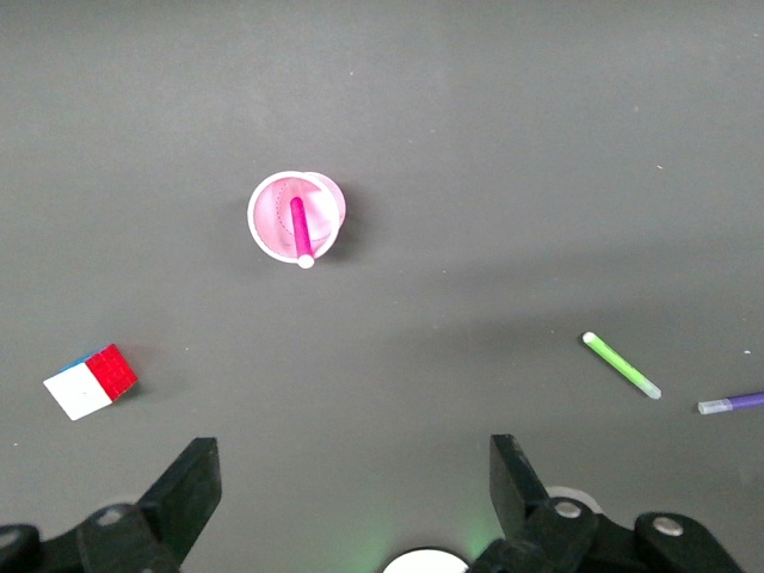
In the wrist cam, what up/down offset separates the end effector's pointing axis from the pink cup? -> 11.9 cm up
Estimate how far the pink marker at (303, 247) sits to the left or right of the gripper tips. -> 7.0 cm left
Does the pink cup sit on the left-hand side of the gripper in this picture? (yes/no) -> Yes
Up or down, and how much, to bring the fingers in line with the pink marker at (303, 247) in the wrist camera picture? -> 7.9 cm up
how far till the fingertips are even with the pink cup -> About 35.6 cm
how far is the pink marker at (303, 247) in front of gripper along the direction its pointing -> About 29.5 cm
